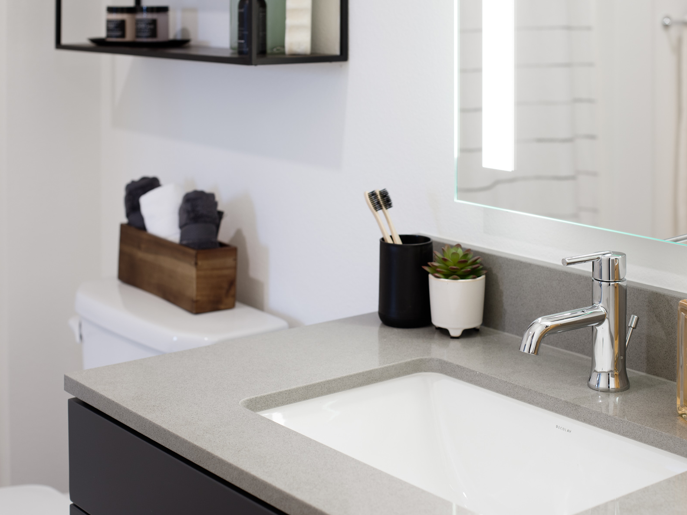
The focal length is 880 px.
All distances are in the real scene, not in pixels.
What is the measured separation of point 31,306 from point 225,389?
121 cm

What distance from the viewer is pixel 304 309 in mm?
1618

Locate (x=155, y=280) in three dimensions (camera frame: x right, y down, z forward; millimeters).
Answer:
(-363, 45, 1711)

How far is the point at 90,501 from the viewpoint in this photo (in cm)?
110

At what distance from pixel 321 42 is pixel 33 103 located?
0.85 metres

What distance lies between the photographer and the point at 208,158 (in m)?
1.81

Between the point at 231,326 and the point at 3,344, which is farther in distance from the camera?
the point at 3,344

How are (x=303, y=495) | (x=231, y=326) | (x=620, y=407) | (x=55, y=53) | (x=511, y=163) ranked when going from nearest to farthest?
(x=303, y=495) → (x=620, y=407) → (x=511, y=163) → (x=231, y=326) → (x=55, y=53)

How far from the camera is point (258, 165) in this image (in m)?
1.68

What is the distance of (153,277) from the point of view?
1713 mm

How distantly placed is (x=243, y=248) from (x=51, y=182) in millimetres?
611

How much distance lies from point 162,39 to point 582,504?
1220 millimetres

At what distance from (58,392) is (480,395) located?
4.56 ft

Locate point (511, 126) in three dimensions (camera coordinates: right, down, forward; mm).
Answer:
(229, -180, 1201)

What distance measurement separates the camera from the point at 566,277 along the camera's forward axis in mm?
1157

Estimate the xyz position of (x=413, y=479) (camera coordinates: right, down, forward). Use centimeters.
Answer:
(8, 27, 105)

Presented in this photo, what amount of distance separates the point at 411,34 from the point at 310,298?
1.70 ft

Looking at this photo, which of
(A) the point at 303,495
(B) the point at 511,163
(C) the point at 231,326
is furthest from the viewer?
(C) the point at 231,326

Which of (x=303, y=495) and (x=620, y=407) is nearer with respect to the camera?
(x=303, y=495)

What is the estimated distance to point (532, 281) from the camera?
3.95 feet

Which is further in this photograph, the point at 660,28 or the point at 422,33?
the point at 422,33

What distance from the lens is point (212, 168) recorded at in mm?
1802

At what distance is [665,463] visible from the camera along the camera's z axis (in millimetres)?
906
